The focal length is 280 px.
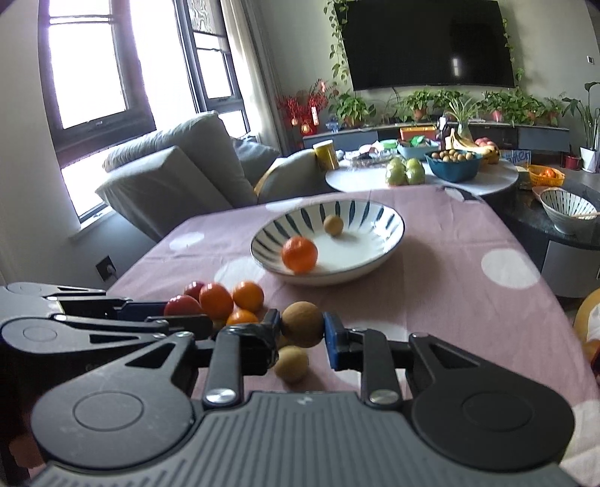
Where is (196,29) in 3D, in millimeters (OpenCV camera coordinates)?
(-829, -1723, 1552)

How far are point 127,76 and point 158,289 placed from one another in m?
1.448

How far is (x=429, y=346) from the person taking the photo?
0.078 meters

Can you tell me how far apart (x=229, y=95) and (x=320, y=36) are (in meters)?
1.007

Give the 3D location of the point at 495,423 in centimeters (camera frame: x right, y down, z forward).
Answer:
(4.0, 3.6, 3.9)

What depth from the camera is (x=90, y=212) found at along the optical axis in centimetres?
97.1

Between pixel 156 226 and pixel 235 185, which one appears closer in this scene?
pixel 235 185

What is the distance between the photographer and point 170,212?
30.50 inches

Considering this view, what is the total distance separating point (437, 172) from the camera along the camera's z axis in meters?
0.767

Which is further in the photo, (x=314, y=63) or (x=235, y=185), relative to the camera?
(x=314, y=63)

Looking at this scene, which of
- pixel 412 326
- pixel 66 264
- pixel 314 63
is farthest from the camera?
pixel 314 63

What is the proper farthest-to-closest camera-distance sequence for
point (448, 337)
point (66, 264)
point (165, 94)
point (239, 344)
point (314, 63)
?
point (314, 63) → point (165, 94) → point (66, 264) → point (448, 337) → point (239, 344)

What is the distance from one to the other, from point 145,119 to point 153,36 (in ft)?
2.279

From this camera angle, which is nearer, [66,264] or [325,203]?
[325,203]

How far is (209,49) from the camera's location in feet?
5.675

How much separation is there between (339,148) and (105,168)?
191.3cm

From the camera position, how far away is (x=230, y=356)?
0.074m

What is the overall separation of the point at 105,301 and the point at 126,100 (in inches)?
59.62

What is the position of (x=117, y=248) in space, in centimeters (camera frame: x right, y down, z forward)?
(-82.0, -0.5, 104.3)

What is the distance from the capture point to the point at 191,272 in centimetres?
36.3

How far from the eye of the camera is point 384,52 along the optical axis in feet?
6.283

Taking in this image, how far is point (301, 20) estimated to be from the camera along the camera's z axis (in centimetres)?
193.9

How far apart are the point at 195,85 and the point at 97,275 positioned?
4.865 feet
